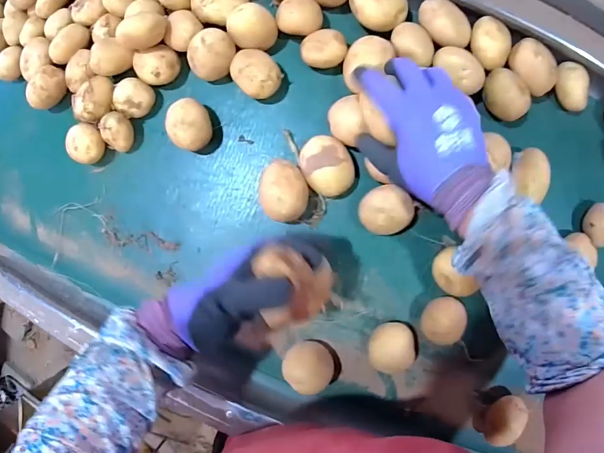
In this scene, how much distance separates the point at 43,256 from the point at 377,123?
0.475m

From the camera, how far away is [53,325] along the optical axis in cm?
43.0

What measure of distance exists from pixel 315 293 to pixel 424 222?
17.0 centimetres

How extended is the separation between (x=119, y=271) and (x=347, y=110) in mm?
337

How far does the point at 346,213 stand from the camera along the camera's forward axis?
0.436m

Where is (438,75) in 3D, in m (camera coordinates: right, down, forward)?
(0.122, -0.133, 0.320)

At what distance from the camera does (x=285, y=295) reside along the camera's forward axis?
29.5 cm

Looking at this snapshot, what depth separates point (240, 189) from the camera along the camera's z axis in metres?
0.452

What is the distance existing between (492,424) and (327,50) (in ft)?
1.476

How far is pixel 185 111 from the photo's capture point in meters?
0.412

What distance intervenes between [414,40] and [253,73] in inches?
6.96

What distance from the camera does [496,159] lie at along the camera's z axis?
1.207 feet

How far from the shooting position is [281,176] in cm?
39.8

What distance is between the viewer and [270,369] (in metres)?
0.442

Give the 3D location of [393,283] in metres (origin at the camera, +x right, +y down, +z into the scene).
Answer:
(0.101, 0.062, 0.428)

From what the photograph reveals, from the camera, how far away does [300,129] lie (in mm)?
454

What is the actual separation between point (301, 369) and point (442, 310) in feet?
0.524

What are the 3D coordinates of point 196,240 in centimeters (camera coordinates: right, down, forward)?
(-12.4, 1.6, 45.9)
